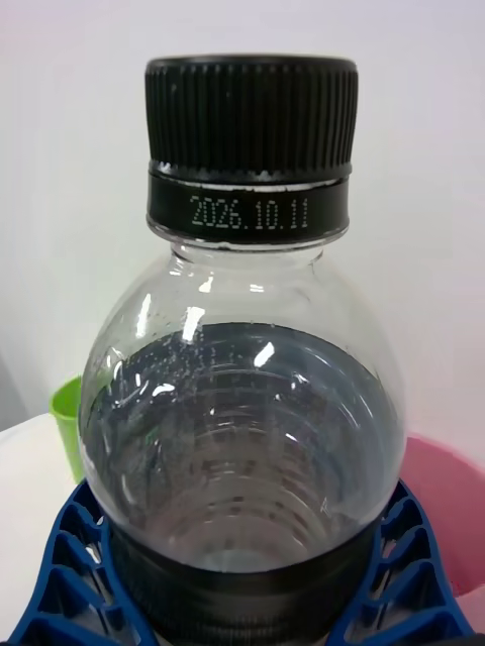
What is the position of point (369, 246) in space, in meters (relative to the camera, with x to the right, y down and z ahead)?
(0.102, -0.062, 0.310)

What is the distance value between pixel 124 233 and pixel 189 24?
24.8 cm

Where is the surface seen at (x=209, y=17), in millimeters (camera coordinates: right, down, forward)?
(-26, -282, 358)

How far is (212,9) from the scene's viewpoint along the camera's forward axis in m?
0.355

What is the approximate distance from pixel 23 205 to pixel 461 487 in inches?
30.38

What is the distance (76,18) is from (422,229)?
475mm

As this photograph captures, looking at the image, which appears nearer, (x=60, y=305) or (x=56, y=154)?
(x=56, y=154)

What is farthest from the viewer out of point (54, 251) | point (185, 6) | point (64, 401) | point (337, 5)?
point (54, 251)

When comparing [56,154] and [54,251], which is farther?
[54,251]

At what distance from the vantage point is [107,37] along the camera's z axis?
443mm

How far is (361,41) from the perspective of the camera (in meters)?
0.280

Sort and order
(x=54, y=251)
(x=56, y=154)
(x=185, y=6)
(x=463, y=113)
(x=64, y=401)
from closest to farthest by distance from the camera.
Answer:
(x=463, y=113)
(x=185, y=6)
(x=64, y=401)
(x=56, y=154)
(x=54, y=251)

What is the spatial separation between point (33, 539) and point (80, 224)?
464mm

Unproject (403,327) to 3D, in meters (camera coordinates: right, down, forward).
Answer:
(0.130, 0.001, 0.312)

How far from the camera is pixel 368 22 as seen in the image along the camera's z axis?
27.5cm

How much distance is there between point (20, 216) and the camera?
2.413 feet

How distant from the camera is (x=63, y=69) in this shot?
20.04 inches

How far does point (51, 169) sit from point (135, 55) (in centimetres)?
26.1

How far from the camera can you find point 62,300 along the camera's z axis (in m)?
0.716

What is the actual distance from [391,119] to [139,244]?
335mm

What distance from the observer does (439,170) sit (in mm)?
264

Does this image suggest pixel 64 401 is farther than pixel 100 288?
No

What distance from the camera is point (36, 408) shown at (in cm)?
98.5
